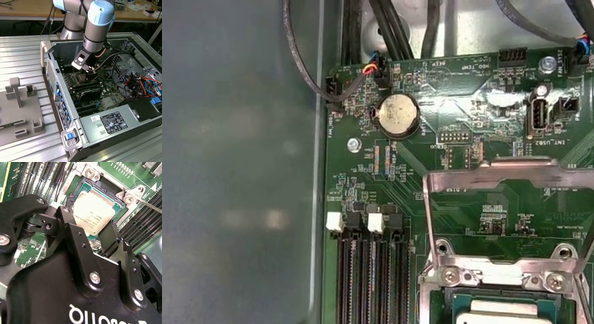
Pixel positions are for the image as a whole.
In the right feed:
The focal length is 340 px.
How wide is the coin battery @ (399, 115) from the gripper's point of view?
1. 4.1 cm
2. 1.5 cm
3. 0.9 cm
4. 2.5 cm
4
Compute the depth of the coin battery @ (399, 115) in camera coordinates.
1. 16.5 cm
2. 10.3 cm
1
